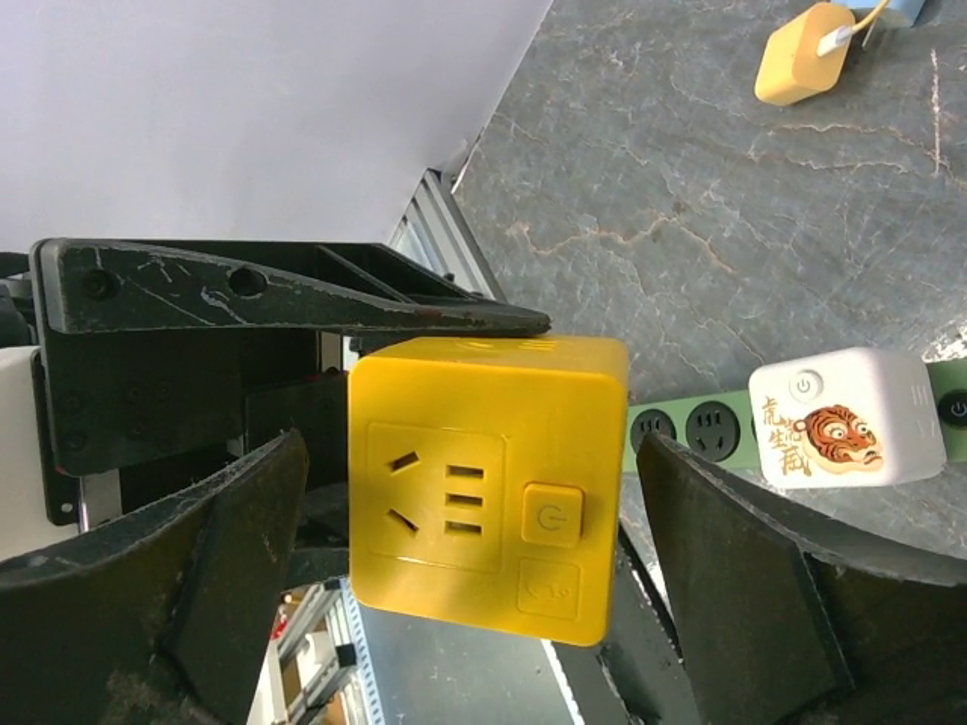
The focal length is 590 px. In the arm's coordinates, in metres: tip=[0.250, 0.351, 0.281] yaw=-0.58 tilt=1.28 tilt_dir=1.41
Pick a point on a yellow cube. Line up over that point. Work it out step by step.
Yellow cube: at (488, 441)
Spot straight below the gripper: (473, 446)
Offset right in the image ≈ 0.024 m
Offset up in the image ≈ -0.001 m
Image right, in the arm's axes = (cos(yaw), sin(yaw)) = (cos(-0.58), sin(-0.58)) = (0.836, -0.548)
Image up, in the arm's axes = (-sin(yaw), cos(yaw)) = (0.548, 0.836)
Move = offset right · image right + offset up · image up = 0.024 · (0.836, -0.548) + (-0.001) · (0.548, 0.836) = (0.020, -0.014) m
Goal = tip + move = (0.250, 0.351) + (0.020, -0.014) = (0.270, 0.337) m
Length of the move = √(0.020² + (-0.014)²) = 0.024 m
Lined up before the move (within 0.02 m)? 0.024 ≥ 0.02, so no
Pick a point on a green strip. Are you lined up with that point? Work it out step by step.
Green strip: at (948, 376)
Spot straight below the gripper: (473, 446)
Offset right in the image ≈ 0.036 m
Offset up in the image ≈ 0.036 m
Image right, in the arm's axes = (cos(yaw), sin(yaw)) = (cos(-0.58), sin(-0.58)) = (0.836, -0.548)
Image up, in the arm's axes = (-sin(yaw), cos(yaw)) = (0.548, 0.836)
Move = offset right · image right + offset up · image up = 0.036 · (0.836, -0.548) + 0.036 · (0.548, 0.836) = (0.050, 0.010) m
Goal = tip + move = (0.250, 0.351) + (0.050, 0.010) = (0.300, 0.361) m
Length of the move = √(0.050² + 0.010²) = 0.051 m
Lined up (within 0.02 m)? 0.051 ≥ 0.02, so no
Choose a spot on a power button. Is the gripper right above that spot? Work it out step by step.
Power button: at (807, 384)
Spot straight below the gripper: (473, 446)
Offset right in the image ≈ 0.003 m
Offset up in the image ≈ 0.032 m
Image right, in the arm's axes = (cos(yaw), sin(yaw)) = (cos(-0.58), sin(-0.58)) = (0.836, -0.548)
Image up, in the arm's axes = (-sin(yaw), cos(yaw)) = (0.548, 0.836)
Move = offset right · image right + offset up · image up = 0.003 · (0.836, -0.548) + 0.032 · (0.548, 0.836) = (0.020, 0.025) m
Goal = tip + move = (0.250, 0.351) + (0.020, 0.025) = (0.270, 0.376) m
Length of the move = √(0.020² + 0.025²) = 0.032 m
Lined up (within 0.02 m)? 0.032 ≥ 0.02, so no
